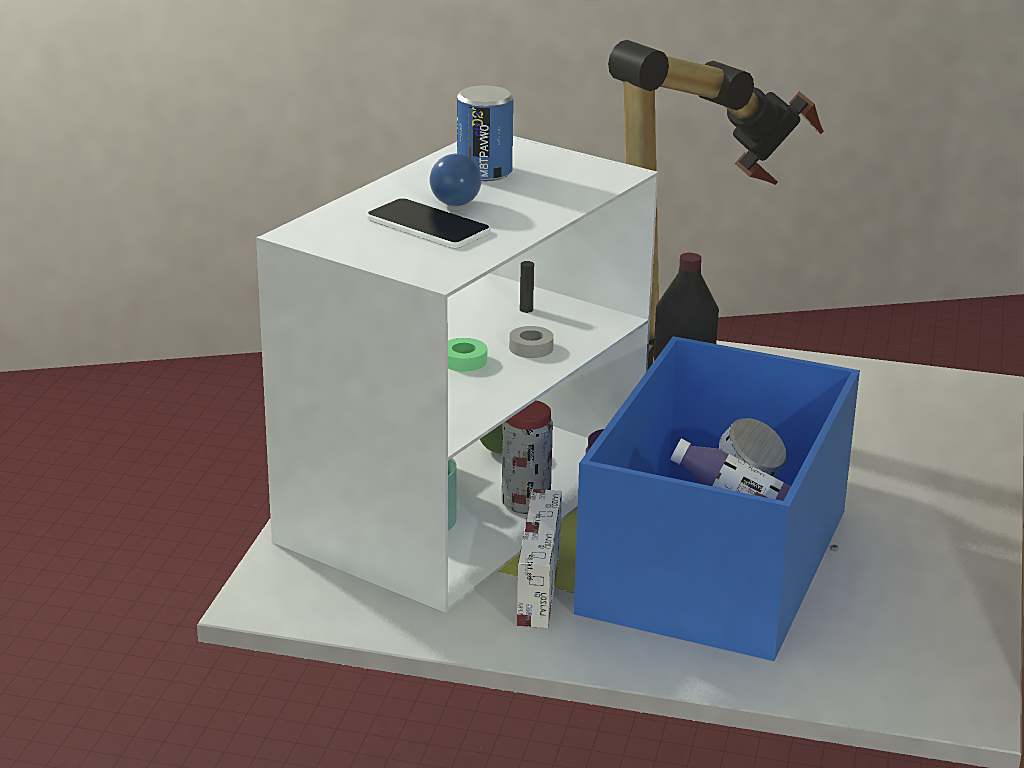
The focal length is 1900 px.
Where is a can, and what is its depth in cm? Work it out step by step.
Location: (755, 445)
Endpoints: (728, 429), (786, 459)
Apparent size = √((786 − 728)² + (459 − 429)²) = 65 px
Actual size ≈ 8.5 cm
Depth = focal length × actual size / apparent size = 1900 × 8.5 / 65 = 248.5 cm
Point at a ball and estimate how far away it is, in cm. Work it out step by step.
Location: (455, 179)
Endpoints: (430, 180), (481, 180)
Apparent size = 481 − 430 = 51 px
Actual size ≈ 6.4 cm
Depth = focal length × actual size / apparent size = 1900 × 6.4 / 51 = 238.4 cm
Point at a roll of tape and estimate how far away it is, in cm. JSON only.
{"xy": [466, 354], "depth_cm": 250.8}
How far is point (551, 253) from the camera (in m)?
2.707
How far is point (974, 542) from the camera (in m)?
2.570
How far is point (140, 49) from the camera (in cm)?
447.6
